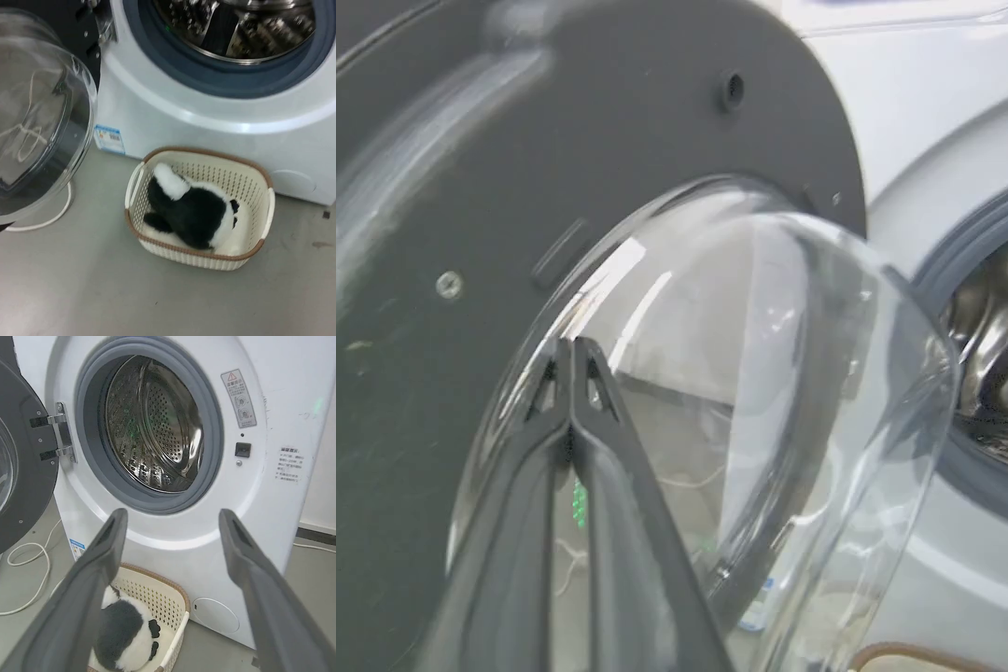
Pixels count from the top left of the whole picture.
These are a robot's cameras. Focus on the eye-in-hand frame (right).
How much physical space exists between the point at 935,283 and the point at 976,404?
0.410ft

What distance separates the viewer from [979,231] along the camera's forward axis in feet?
1.342

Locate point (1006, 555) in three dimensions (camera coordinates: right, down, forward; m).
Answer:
(0.314, 0.208, 0.488)

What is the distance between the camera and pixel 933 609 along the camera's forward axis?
52.8cm

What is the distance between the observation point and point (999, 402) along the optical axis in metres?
0.462

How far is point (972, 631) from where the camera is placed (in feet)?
1.698

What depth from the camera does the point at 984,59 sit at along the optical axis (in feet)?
1.159

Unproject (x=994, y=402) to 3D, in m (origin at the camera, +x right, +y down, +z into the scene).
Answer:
(0.286, 0.059, 0.463)

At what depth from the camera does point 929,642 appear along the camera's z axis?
1.764 ft

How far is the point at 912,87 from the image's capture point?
1.231 ft

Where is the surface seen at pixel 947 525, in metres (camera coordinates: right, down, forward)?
(0.267, 0.187, 0.501)

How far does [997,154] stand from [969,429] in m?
0.242

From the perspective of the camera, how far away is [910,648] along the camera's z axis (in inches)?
20.88

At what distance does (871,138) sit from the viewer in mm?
397

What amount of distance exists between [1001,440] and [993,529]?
9.2 cm
